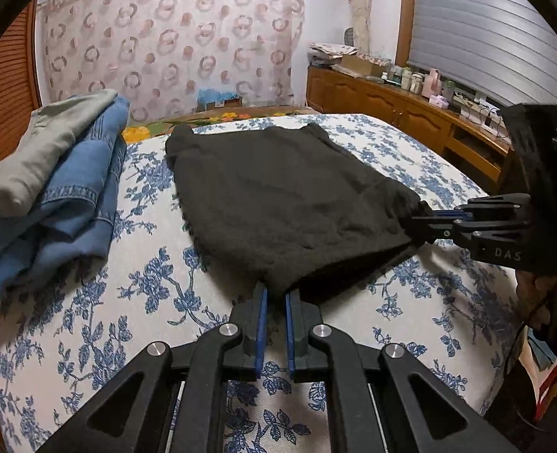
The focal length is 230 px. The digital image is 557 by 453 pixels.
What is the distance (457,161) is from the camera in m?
1.030

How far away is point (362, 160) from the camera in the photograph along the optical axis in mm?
284

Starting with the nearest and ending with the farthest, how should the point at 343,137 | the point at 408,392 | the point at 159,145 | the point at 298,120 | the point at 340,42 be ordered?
the point at 408,392
the point at 159,145
the point at 343,137
the point at 298,120
the point at 340,42

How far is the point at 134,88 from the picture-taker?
1.318 m

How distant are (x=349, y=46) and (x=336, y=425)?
230.9cm

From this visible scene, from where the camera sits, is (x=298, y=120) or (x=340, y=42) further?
(x=340, y=42)

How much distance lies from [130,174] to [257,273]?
21.7cm

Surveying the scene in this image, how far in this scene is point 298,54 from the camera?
167.2cm

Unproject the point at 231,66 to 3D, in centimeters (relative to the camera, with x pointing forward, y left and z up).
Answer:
(154.7, 37.0, 127.6)

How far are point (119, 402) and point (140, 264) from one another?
0.405 ft

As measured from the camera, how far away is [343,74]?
1496 mm

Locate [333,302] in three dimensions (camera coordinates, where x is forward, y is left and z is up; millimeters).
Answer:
(142, -35, -48)

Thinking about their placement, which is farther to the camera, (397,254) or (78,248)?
(397,254)

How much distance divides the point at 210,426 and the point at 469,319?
7.39 inches

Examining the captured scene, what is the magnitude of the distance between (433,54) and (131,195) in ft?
6.565

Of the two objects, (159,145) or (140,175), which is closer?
(140,175)

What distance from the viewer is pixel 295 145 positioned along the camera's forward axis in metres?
0.265

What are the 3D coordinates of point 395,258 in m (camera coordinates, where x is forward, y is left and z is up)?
(0.169, -0.092, -0.025)

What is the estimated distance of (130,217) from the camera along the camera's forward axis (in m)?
0.185

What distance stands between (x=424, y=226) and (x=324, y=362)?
0.480 ft

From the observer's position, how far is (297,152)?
0.257 m

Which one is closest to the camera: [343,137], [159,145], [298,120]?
[159,145]

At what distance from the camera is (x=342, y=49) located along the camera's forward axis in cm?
152.5
